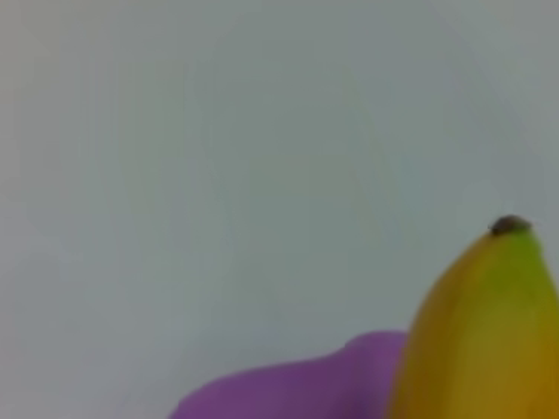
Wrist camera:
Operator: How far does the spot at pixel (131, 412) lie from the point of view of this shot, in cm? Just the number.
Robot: 25.8
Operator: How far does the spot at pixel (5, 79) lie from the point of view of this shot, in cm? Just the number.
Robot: 31.9
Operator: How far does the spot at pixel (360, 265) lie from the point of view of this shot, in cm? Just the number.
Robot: 31.6
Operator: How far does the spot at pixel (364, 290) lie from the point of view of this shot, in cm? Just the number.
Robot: 31.0
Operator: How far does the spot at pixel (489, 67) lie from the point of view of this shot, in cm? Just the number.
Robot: 41.4
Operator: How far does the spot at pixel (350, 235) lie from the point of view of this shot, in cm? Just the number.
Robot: 32.4
